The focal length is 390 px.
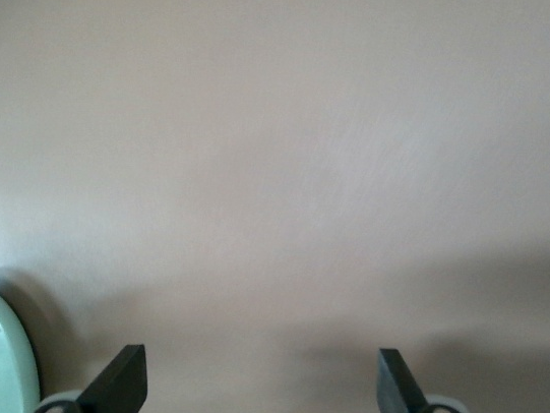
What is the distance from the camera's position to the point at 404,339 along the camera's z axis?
20.6 cm

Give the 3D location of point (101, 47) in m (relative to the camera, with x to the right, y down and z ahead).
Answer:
(-0.135, -0.124, 0.311)

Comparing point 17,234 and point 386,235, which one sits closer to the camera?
point 386,235

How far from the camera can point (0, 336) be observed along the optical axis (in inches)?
14.47

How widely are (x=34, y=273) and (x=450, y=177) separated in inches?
13.56

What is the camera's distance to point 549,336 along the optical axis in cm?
17.7

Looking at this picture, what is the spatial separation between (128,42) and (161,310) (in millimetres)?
200

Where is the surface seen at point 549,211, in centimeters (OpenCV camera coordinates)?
(12.8, 0.2, 17.7)

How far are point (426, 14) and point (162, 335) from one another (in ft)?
0.861

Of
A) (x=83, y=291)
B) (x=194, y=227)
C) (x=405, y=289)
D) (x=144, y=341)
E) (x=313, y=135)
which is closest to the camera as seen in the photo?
(x=405, y=289)

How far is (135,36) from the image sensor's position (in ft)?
0.967

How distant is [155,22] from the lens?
0.286 meters

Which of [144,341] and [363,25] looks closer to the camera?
[363,25]

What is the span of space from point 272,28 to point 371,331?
188 mm

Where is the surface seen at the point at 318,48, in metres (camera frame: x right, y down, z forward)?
(0.026, -0.092, 0.229)

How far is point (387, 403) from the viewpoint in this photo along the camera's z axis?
5.05 inches

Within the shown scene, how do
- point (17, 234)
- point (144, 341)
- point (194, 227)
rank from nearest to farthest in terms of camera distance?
point (194, 227)
point (144, 341)
point (17, 234)

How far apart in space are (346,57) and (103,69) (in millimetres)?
196

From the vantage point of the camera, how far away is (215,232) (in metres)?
0.262

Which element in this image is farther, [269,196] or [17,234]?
[17,234]

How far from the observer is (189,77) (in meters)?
0.272

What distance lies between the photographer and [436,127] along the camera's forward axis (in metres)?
0.200

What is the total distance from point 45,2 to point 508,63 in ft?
1.183
